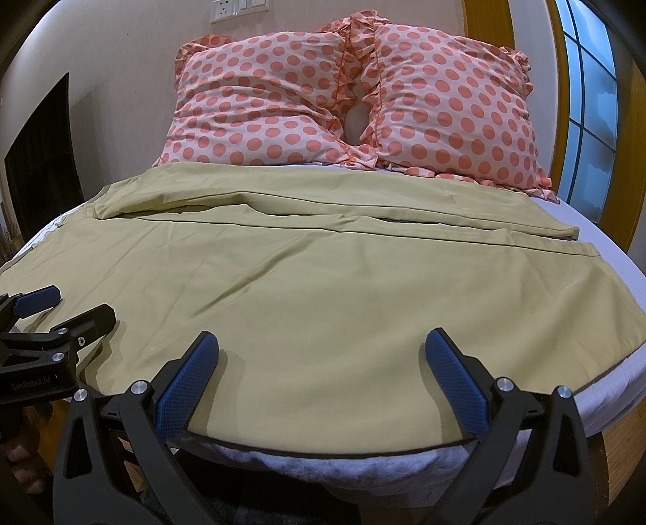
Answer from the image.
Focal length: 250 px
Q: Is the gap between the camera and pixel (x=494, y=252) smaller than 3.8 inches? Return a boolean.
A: False
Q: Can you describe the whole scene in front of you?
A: A khaki piece of fabric is spread across a bed with a pale sheet, and two pink ruffled pillows with darker polka dots rest against the wall behind it. Black gripper jaws with blue pads reach in from the bottom, with part of another gripper at the left. A dark flat panel stands at the left, and a wood-framed window or door with bluish panes is at the right.
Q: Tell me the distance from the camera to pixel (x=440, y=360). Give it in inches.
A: 3.6
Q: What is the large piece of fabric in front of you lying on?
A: A bed
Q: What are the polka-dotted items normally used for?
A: Resting your head on
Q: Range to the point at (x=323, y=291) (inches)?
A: 5.8
